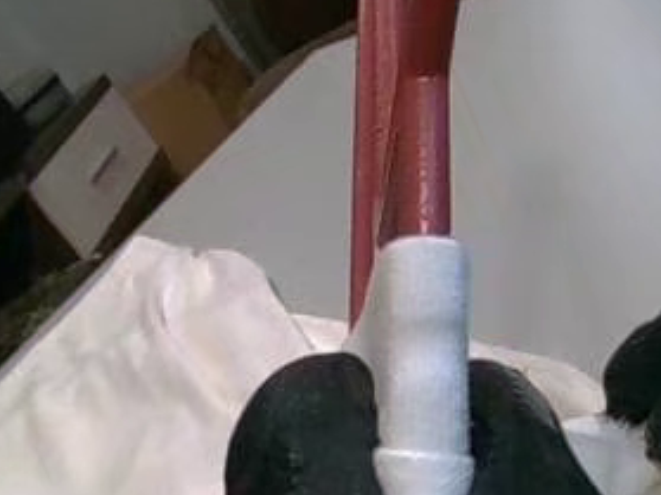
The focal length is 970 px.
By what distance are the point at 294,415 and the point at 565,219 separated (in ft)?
1.261

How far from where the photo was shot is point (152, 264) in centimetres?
68.7

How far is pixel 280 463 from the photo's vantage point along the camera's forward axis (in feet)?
0.235

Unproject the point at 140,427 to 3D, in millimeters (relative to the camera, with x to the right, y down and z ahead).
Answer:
(-98, 93, 486)

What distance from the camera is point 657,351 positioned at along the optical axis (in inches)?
9.14

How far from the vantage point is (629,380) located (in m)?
0.241

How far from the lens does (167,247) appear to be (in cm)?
70.5

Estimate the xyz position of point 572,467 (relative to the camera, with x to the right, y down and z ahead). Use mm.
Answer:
(18, 17, 72)

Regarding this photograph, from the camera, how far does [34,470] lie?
0.522 meters

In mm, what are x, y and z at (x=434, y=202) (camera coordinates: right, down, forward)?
(9, -4, 88)

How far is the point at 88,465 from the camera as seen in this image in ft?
1.618

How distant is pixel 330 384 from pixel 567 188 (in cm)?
40.3

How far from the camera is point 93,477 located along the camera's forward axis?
48.2 centimetres

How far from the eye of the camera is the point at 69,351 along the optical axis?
0.642m

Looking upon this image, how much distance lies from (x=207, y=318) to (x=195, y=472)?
0.127m

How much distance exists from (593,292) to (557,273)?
1.07 inches
